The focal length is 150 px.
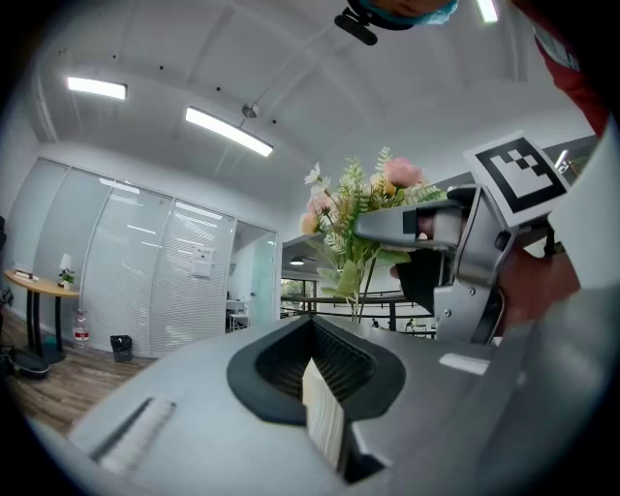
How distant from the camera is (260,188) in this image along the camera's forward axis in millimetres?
3001

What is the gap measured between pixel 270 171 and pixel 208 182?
129.4 cm

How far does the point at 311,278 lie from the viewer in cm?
753.5

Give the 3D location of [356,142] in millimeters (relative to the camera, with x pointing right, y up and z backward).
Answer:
(852, 1869, -2247)

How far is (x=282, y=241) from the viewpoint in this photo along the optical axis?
3.162 meters

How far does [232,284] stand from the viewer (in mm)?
4348

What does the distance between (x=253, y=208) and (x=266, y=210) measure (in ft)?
1.022

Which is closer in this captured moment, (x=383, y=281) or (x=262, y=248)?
(x=262, y=248)

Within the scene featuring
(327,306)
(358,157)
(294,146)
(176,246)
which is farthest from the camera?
(327,306)

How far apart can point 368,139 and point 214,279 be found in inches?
136.24

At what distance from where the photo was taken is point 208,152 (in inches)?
82.24

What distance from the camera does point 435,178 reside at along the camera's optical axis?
1.317 metres

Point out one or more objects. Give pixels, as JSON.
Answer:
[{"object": "flowers", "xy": [359, 207]}]

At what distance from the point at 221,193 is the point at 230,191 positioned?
0.183 metres

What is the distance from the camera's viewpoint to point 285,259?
581.1 cm

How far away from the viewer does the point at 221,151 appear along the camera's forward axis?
7.131 feet

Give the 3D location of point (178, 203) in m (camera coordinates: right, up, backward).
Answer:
(-2.118, 0.687, -1.848)

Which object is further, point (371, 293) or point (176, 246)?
point (371, 293)
